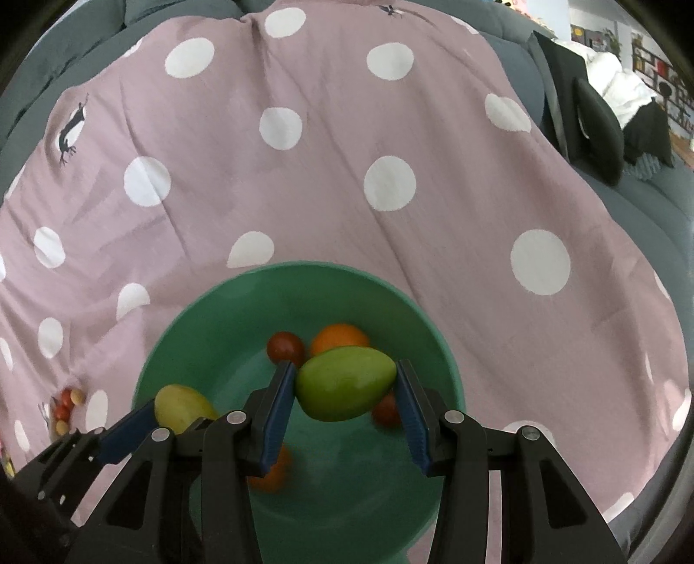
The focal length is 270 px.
What's farther from the viewpoint: the spot at [455, 292] or the spot at [158, 405]?
The spot at [455, 292]
What's farther from the viewpoint: the spot at [370, 441] or the spot at [252, 121]?
The spot at [252, 121]
Give me the direct distance from the spot at [252, 121] to the spot at [158, 405].
Approx. 33.9cm
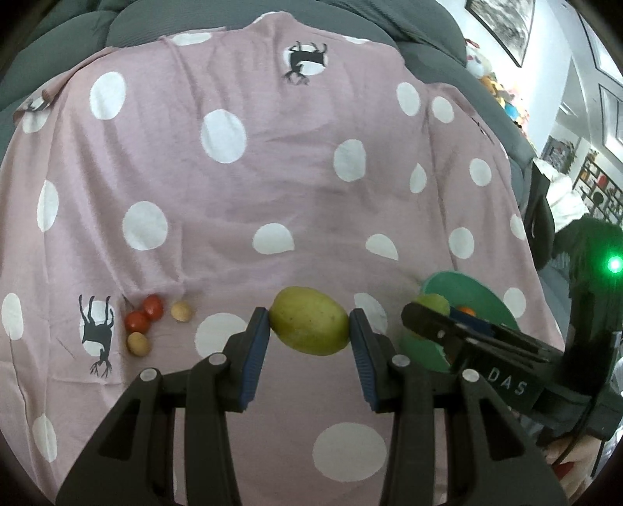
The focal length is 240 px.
What's farther from the viewpoint: the spot at [377, 359] or the spot at [259, 422]?
The spot at [259, 422]
What's farther from the viewpoint: the spot at [377, 384] or the spot at [444, 293]?
The spot at [444, 293]
Give me the direct distance from the spot at [405, 346] to the spot at [259, 422].
Approx. 18.6cm
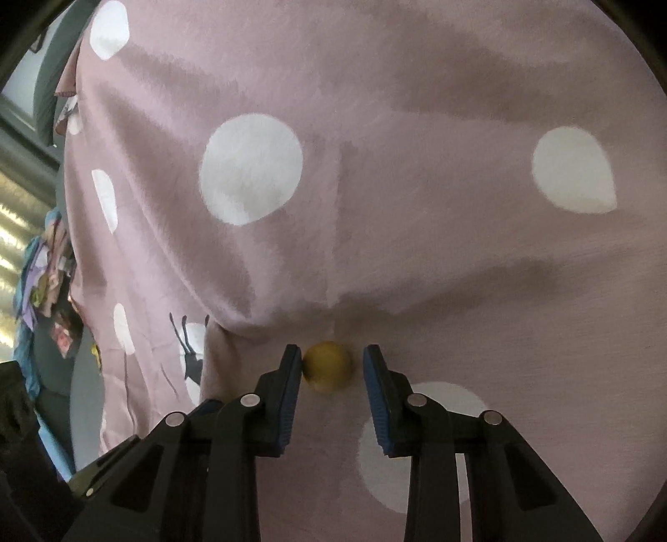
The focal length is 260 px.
What's farther from the viewpoint: the spot at [259, 448] or the spot at [369, 143]?
The spot at [369, 143]
Give me the direct distance from the spot at [396, 149] to the spot at [331, 309].
Approx. 9.0cm
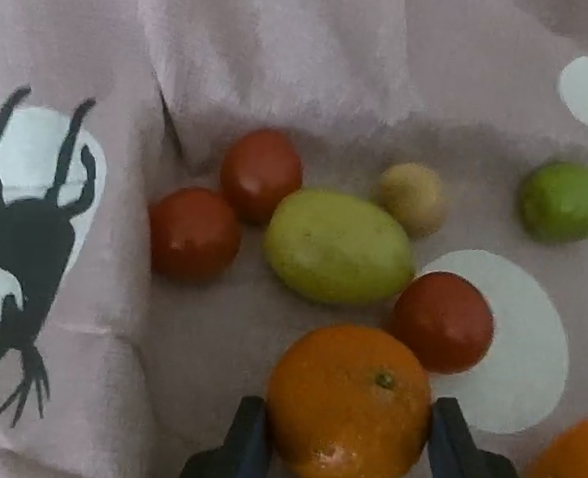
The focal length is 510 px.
What's farther from the viewpoint: the spot at [485, 293] or the spot at [188, 82]?
The spot at [485, 293]
Give me the direct distance from the spot at [135, 276] to the spot at [83, 46].
Approx. 8.5cm
